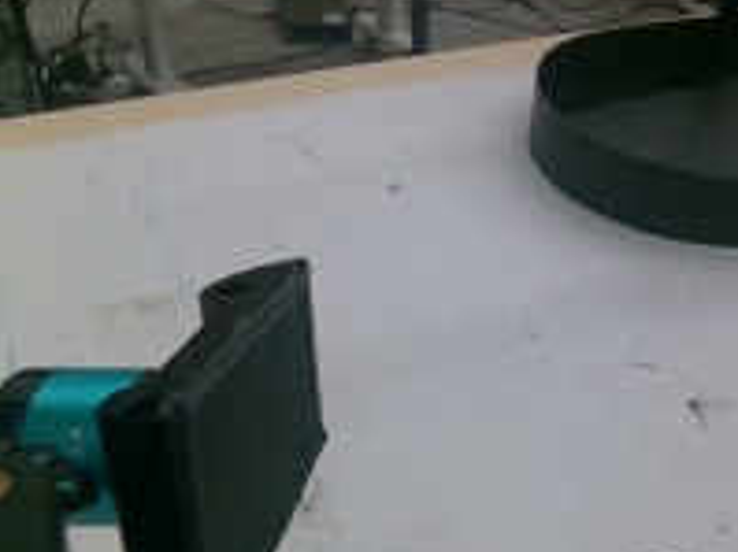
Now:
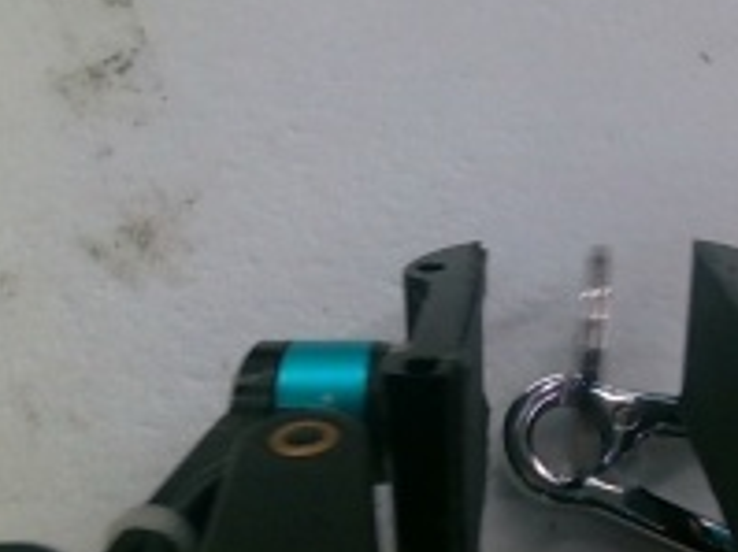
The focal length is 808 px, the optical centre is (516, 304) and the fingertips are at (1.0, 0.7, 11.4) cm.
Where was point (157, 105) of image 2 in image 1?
[332, 540]
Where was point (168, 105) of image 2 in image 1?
[340, 540]
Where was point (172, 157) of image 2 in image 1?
out of view
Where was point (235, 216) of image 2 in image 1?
out of view
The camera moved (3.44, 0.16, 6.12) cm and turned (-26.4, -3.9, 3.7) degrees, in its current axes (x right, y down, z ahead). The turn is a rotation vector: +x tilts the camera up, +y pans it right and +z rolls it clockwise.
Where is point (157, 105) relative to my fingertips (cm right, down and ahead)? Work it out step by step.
Same point in image 1: (332, 540)
Lens distortion: small
With the camera's turn undone = (332, 540) rotated by (26.4, 3.9, -3.7) degrees = (397, 169)
Shift in x = 397 − 157 = 240 px
Pixels from centre = 397 − 516 = -119 px
Depth = (focal length × move right − pixels from centre × move ahead) / shift = (808 × 3.44 − (-119) × 6.12) / 240 = (2779.52 − (-728.28)) / 240 = 3507.8 / 240 = 14.6 cm
Right of the camera = (x − centre x) × depth / focal length = (157 − 516) × 14.6 / 808 = -6.5 cm
Down from the camera = (y − centre y) × depth / focal length = (105 − 304) × 14.6 / 808 = -3.6 cm
Offset = (right, down, depth) − fingertips = (-6.5, -3.6, 14.6) − (1.0, 0.7, 11.4) = (-7.5, -4.3, 3.2) cm
Is that point where the fingertips would close? no
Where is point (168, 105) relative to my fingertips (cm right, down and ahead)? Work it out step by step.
Same point in image 1: (340, 540)
Lens distortion: small
With the camera's turn undone = (340, 540) rotated by (26.4, 3.9, -3.7) degrees = (405, 168)
Shift in x = 405 − 168 = 237 px
Pixels from centre = 405 − 516 = -111 px
Depth = (focal length × move right − pixels from centre × move ahead) / shift = (808 × 3.44 − (-111) × 6.12) / 237 = (2779.52 − (-679.32)) / 237 = 3458.84 / 237 = 14.6 cm
Right of the camera = (x − centre x) × depth / focal length = (168 − 516) × 14.6 / 808 = -6.3 cm
Down from the camera = (y − centre y) × depth / focal length = (105 − 304) × 14.6 / 808 = -3.6 cm
Offset = (right, down, depth) − fingertips = (-6.3, -3.6, 14.6) − (1.0, 0.7, 11.4) = (-7.3, -4.3, 3.2) cm
Is that point where the fingertips would close? no
